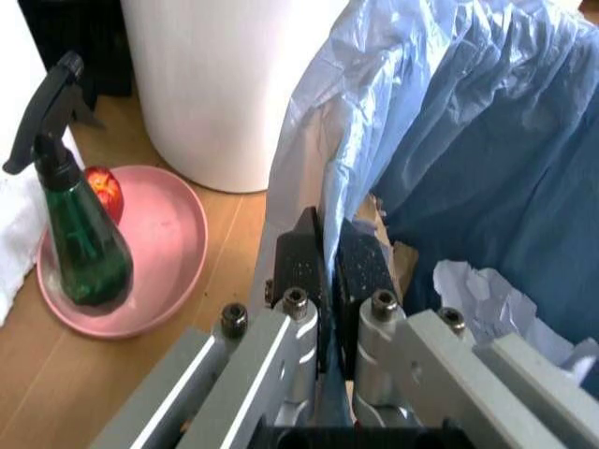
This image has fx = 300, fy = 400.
Let me know whether the surface at 571,188 is farther from the camera than 30 cm. Write 1 for yes and 0 for no. Answer: 0
Figure out whether the surface at 397,206 or the surface at 357,111 is nearer the camera. Answer: Should be the surface at 357,111.
Range to the surface at 133,414? Answer: It's roughly 6.4 cm from the lens.
Given the surface at 526,85 and the surface at 180,383, return the one farther from the camera. Answer: The surface at 526,85, it's more distant.
distance camera the surface at 518,268 Answer: That's 23.1 cm.
How far would I have to move to get from the surface at 518,268 to the surface at 571,188 in a straight line? Answer: approx 5.8 cm
